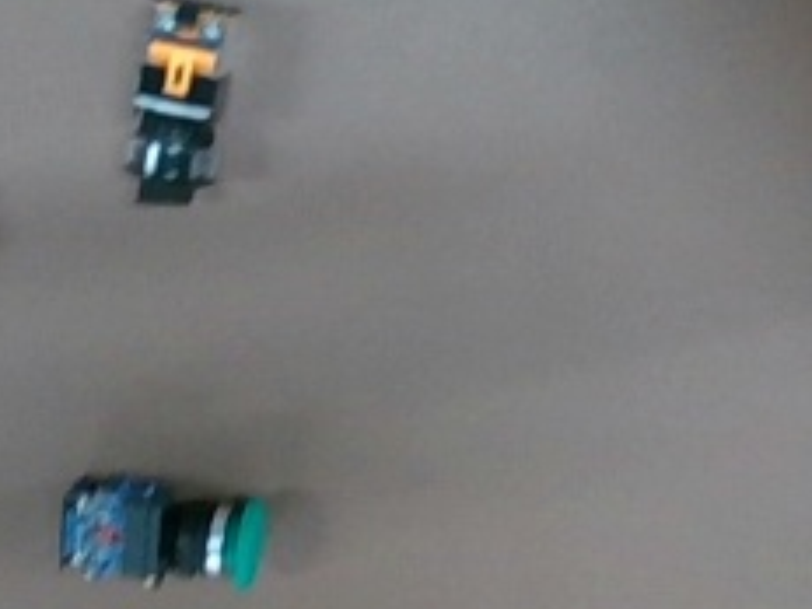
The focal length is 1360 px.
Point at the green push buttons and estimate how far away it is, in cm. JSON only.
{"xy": [162, 537], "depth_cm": 54.9}
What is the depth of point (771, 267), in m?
0.539
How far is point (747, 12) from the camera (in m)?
0.513
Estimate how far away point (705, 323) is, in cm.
54.5
